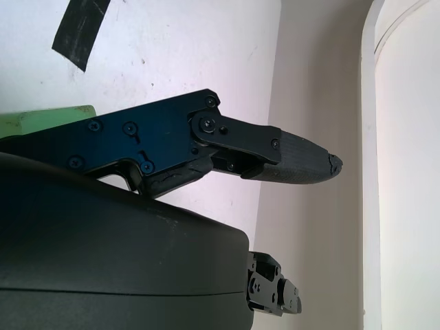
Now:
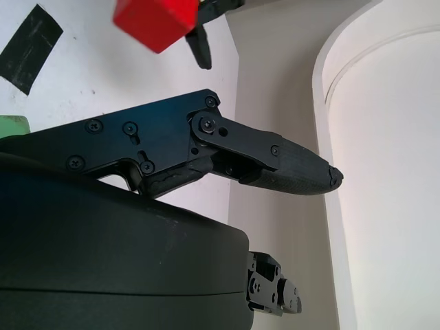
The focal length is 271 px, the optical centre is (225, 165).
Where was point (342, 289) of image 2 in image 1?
[372, 257]
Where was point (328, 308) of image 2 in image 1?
[356, 272]
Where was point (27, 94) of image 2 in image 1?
[84, 70]
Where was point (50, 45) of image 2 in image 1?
[102, 12]
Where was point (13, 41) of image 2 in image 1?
[68, 13]
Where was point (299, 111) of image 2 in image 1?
[343, 69]
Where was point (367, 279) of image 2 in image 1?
[398, 248]
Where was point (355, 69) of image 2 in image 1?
[414, 19]
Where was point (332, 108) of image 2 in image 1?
[381, 66]
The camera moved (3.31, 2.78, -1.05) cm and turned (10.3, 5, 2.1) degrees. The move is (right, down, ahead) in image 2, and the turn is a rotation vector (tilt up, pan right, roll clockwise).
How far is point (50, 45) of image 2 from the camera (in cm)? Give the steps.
Same point in image 1: (102, 12)
Lens distortion: small
Without the rotation = (102, 12) rotated by (-10.3, -5, -2.1) degrees = (79, 71)
Parallax in x = 79 - 50 = 29 px
Pixels from centre = 79 - 225 = -146 px
Depth = (focal length * move right - pixels from centre * move ahead) / parallax = (271 * 3.31 - (-146) * (-1.05)) / 29 = (897.01 - 153.3) / 29 = 743.71 / 29 = 25.6 cm
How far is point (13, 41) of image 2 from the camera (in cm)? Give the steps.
Same point in image 1: (68, 13)
Lens distortion: small
Without the rotation = (68, 13) rotated by (-10.3, -5, -2.1) degrees = (44, 71)
Parallax in x = 44 - 13 = 31 px
Pixels from centre = 44 - 225 = -181 px
Depth = (focal length * move right - pixels from centre * move ahead) / parallax = (271 * 3.31 - (-181) * (-1.05)) / 31 = (897.01 - 190.05) / 31 = 706.96 / 31 = 22.8 cm
